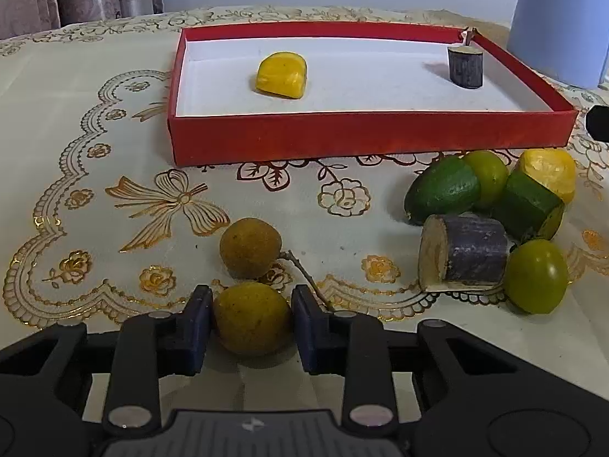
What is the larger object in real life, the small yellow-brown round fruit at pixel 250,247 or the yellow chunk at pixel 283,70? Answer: yellow chunk
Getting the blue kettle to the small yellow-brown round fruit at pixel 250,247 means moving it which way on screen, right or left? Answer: left
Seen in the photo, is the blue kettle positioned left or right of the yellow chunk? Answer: right
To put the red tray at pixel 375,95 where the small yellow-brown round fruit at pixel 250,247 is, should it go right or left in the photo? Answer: left
